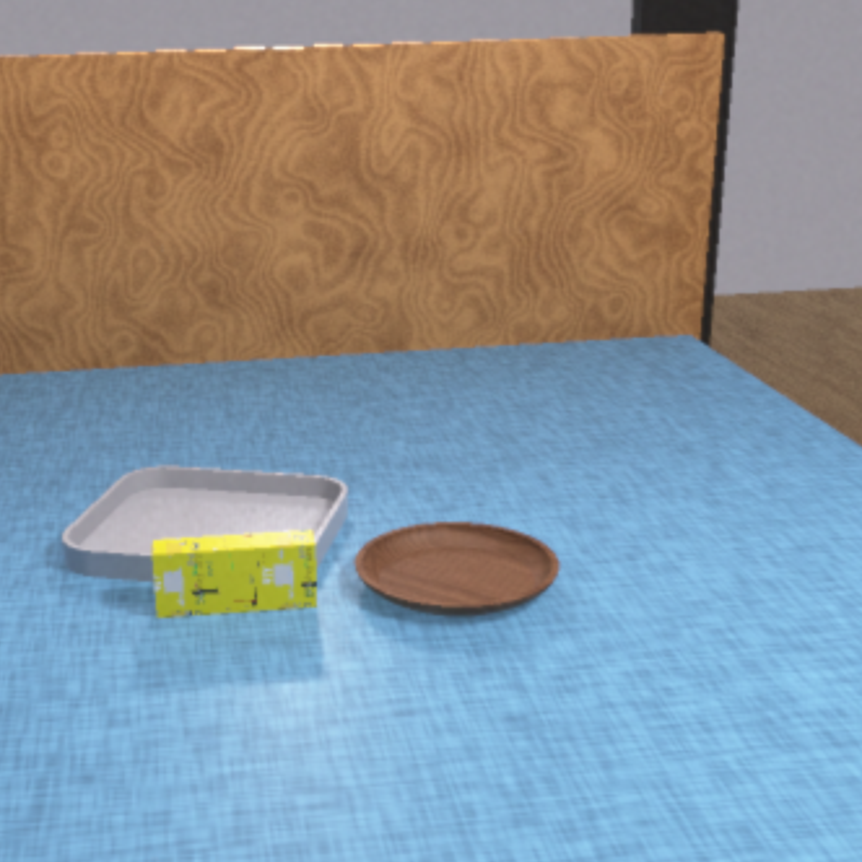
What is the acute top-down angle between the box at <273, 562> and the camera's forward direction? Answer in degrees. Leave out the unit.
80
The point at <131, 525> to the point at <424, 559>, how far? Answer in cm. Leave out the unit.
23.6
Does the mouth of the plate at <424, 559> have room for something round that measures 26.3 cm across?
No
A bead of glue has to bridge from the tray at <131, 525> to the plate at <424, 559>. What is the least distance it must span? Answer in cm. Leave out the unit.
3.1
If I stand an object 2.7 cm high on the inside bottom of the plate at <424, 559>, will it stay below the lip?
No
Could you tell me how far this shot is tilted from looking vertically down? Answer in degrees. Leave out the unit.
71
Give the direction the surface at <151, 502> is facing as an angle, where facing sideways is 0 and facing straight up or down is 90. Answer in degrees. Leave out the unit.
89
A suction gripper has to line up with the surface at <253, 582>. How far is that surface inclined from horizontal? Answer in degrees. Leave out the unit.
90
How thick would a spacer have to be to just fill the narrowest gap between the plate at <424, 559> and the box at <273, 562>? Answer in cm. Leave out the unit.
2.9
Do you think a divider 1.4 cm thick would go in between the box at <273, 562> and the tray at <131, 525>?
No
